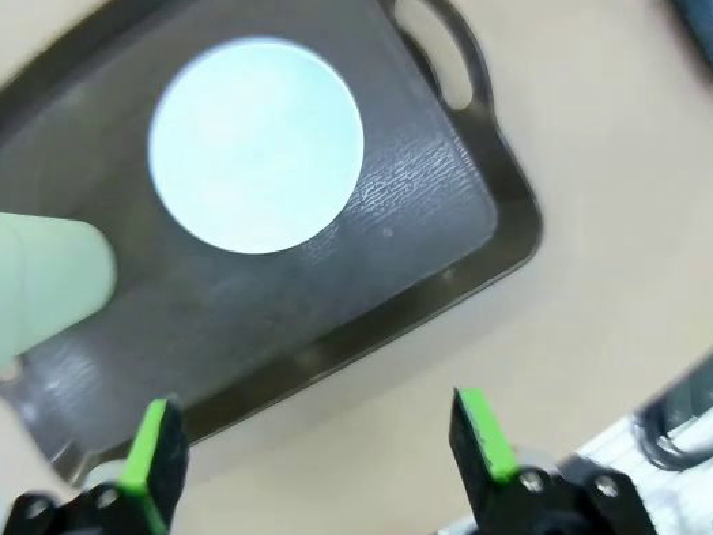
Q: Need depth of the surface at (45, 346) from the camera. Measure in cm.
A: 31.7
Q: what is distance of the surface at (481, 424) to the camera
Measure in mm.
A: 121
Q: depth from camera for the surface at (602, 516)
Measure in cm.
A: 8.3
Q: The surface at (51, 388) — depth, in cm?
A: 31.6
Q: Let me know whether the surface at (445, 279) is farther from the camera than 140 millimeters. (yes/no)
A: yes
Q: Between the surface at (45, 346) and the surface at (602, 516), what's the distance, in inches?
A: 14.5
